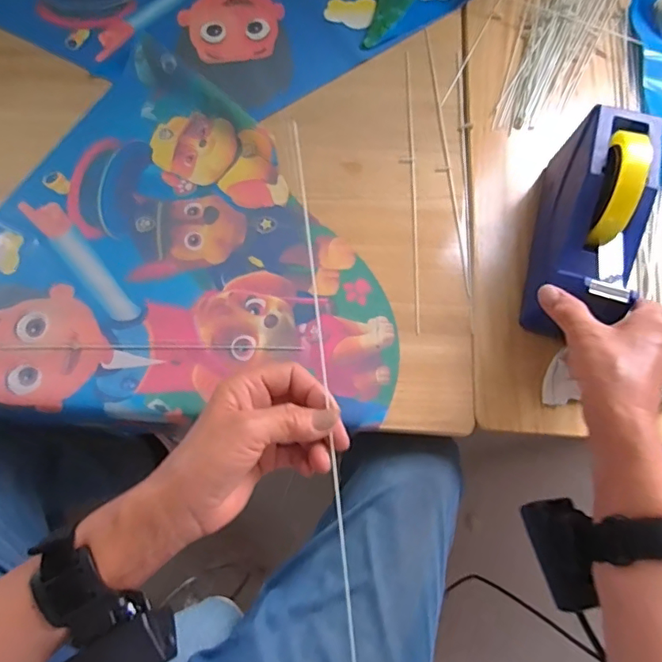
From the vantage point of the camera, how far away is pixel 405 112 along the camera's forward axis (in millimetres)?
588

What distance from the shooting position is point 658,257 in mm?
540

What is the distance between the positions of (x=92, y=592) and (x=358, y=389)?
0.28 m

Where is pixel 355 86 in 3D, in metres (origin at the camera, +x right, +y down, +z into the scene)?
(0.027, -0.290, 0.596)

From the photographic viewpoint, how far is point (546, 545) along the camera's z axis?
0.35 m

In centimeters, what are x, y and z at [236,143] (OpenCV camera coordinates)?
(-11.0, -21.2, 56.1)

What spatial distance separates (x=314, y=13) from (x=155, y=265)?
38.2 cm

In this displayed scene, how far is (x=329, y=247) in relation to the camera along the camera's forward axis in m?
0.53

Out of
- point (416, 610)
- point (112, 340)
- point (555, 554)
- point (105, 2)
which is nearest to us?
point (555, 554)

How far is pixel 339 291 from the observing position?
1.689ft

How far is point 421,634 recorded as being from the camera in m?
0.44

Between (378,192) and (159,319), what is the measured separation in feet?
0.90

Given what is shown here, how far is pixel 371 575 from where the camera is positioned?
1.435ft

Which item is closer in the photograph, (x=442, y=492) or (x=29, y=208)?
(x=442, y=492)

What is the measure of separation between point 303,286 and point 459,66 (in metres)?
0.34

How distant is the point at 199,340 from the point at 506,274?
321mm

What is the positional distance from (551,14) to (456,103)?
0.16 meters

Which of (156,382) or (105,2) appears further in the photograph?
(105,2)

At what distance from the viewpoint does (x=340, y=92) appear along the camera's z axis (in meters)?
0.59

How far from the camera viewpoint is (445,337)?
0.51 metres

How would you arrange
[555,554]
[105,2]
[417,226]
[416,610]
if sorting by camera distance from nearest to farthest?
[555,554] → [416,610] → [417,226] → [105,2]

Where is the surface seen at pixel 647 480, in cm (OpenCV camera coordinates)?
(19.1, 9.1, 31.7)
